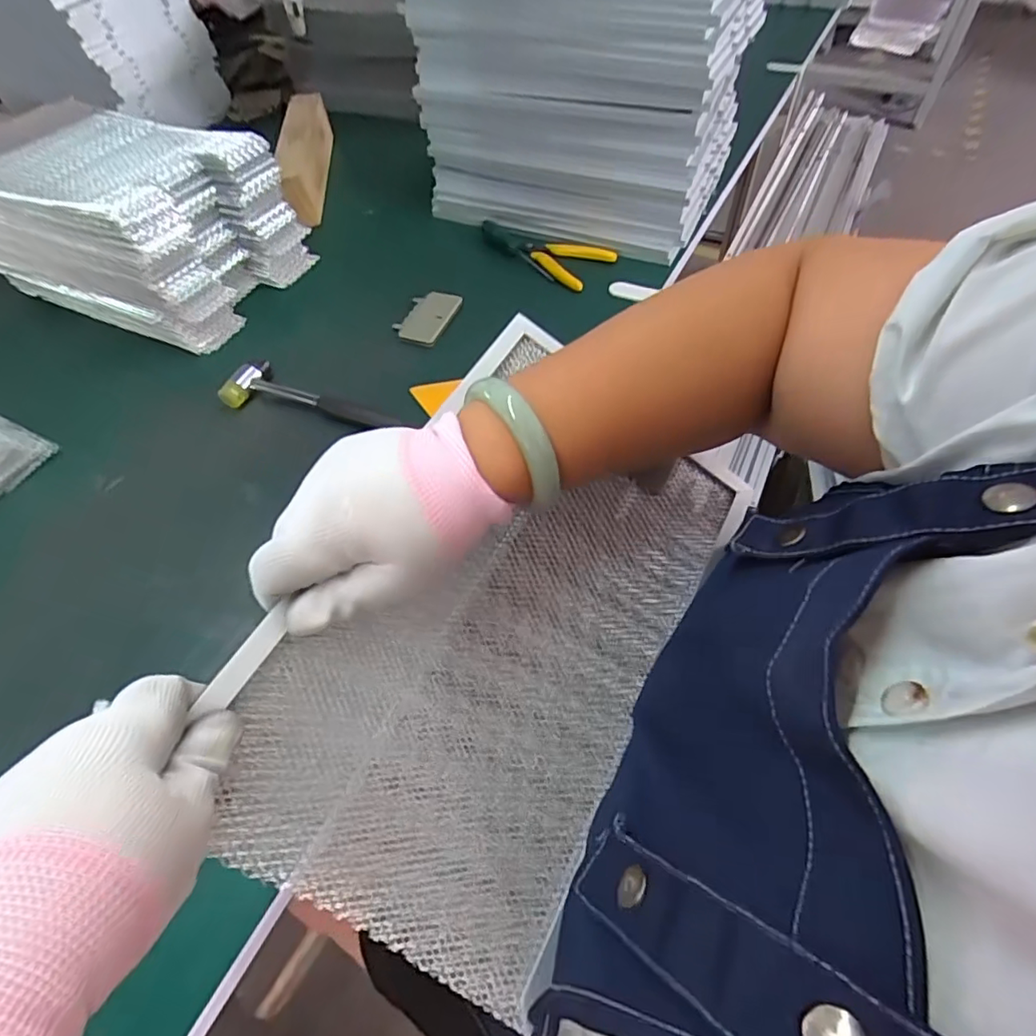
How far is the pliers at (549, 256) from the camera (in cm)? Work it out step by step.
Opposite edges: (481, 231), (616, 262)
Actual span across the line of sight ≈ 17.4 cm
Apparent span = √((616 - 481)² + (262 - 231)²) = 139 px
Focal length ≈ 560 px
Distance from the camera = focal length × actual span / apparent span = 560 × 17.4 / 139 = 70.1 cm
